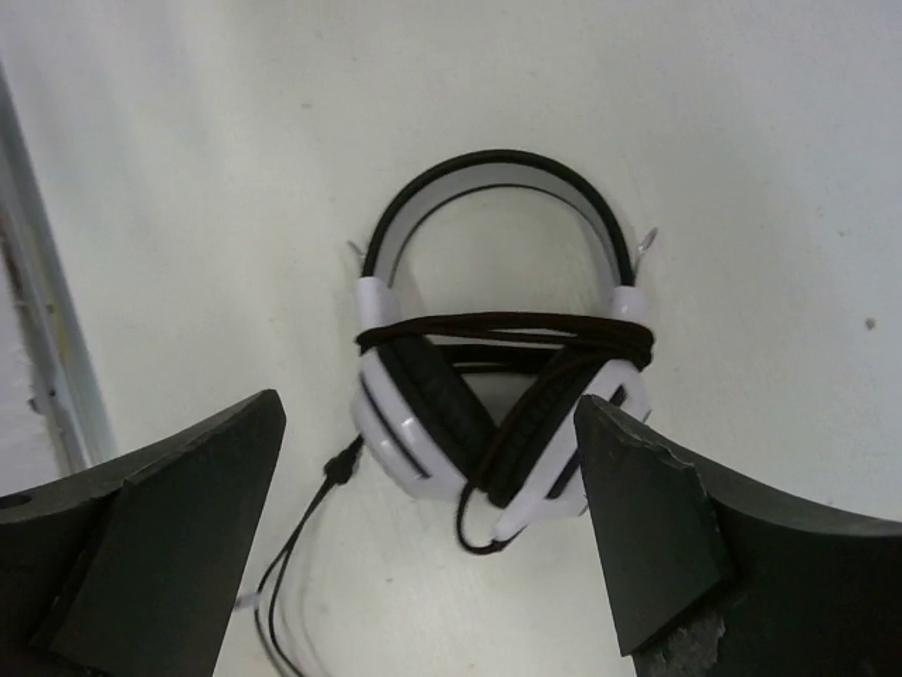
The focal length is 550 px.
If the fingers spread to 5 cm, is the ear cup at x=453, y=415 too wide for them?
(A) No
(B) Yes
A
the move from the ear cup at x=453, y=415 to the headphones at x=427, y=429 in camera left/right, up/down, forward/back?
left: 1.2 cm; down: 0.6 cm; forward: 0.0 cm
